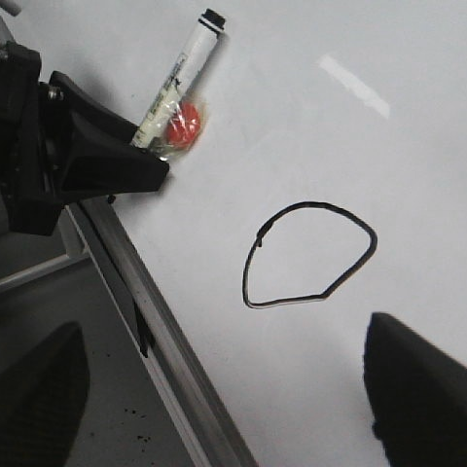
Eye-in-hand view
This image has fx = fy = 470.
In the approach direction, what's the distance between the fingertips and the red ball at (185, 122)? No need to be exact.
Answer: The red ball at (185, 122): 20cm.
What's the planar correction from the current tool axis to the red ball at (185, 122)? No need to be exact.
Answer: Move the gripper 2cm to the left and 3cm up.
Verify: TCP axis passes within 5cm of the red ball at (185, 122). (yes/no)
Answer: yes
